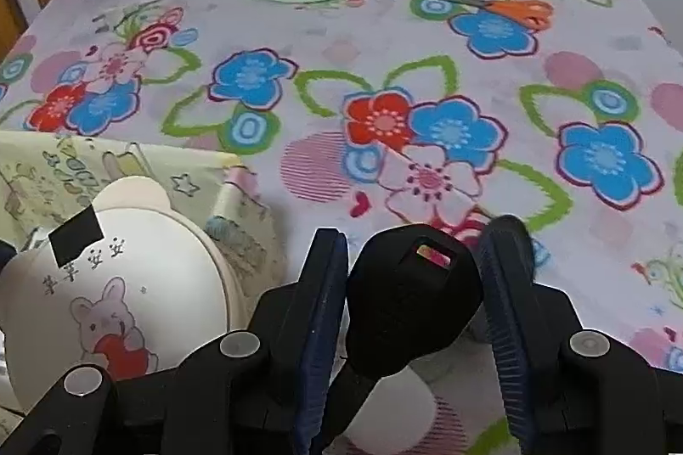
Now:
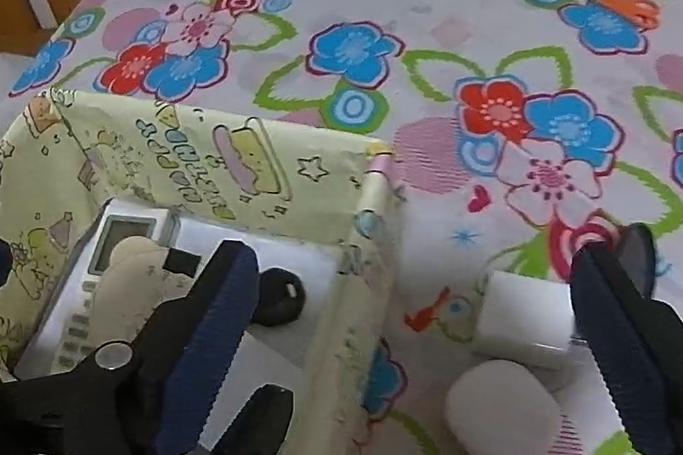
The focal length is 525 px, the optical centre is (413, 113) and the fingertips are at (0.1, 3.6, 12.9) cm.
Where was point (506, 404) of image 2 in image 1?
[383, 393]
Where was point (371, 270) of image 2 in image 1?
[229, 272]
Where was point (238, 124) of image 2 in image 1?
[121, 149]
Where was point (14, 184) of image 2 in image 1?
out of view
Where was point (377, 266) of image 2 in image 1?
[238, 267]
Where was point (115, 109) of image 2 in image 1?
[25, 142]
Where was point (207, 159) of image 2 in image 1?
[103, 183]
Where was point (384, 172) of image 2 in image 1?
[236, 183]
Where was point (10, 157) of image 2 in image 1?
out of view
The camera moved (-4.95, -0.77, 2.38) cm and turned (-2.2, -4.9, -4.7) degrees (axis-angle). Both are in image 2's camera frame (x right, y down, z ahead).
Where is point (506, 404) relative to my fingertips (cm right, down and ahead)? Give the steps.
Match in image 1: (383, 393)
Lens distortion: too large to triangulate
Estimated depth ≈ 20.9 cm
Right of the camera ≈ 4.2 cm
Down from the camera ≈ 13.2 cm
Offset = (right, down, depth) − fingertips = (4.2, 13.2, 20.9) − (0.1, 3.6, 12.9) = (4.1, 9.6, 8.0) cm
Between the fingers? no
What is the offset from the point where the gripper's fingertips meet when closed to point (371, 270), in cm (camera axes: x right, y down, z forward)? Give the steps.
Match in image 1: (229, 272)
Lens distortion: too large to triangulate
Estimated depth ≈ 18.9 cm
Right of the camera ≈ -1.5 cm
Down from the camera ≈ 5.9 cm
Offset = (right, down, depth) − fingertips = (-1.5, 5.9, 18.9) − (0.1, 3.6, 12.9) = (-1.6, 2.3, 6.0) cm
Between the fingers? no
